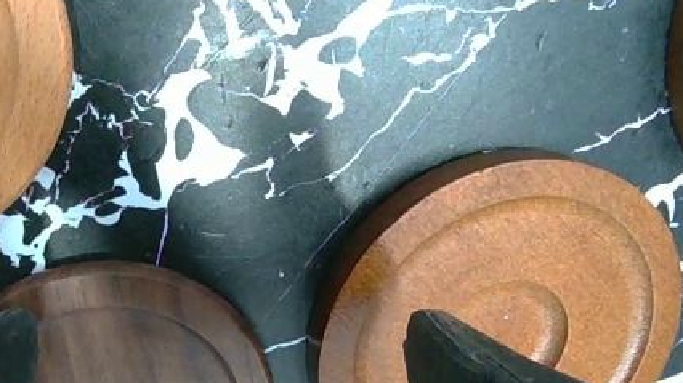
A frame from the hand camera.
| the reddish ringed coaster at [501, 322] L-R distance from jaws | right 7.8 centimeters |
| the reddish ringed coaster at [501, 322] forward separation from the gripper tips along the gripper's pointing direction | 1.4 centimeters |
